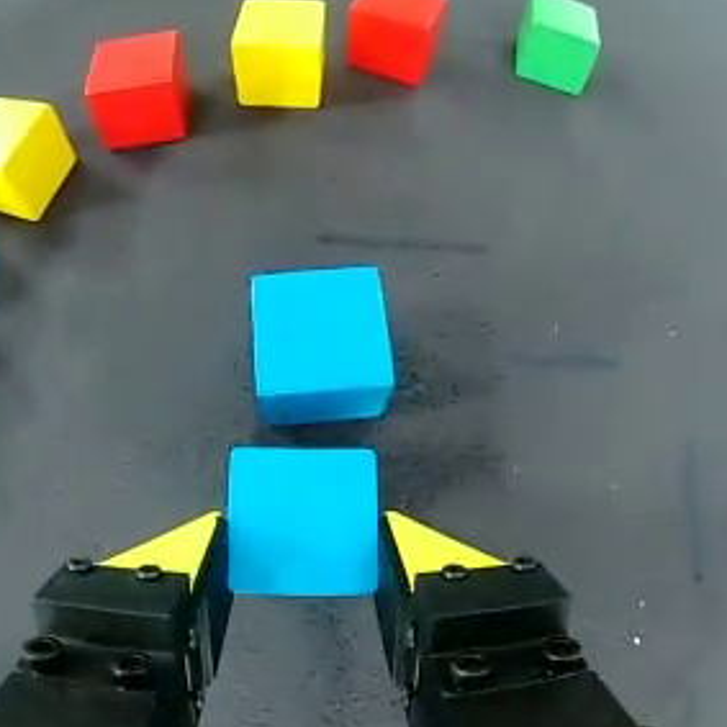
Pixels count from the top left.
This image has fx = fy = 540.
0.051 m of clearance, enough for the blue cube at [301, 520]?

yes

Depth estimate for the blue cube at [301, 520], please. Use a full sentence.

The camera is separated from the blue cube at [301, 520] by 3.8 in.

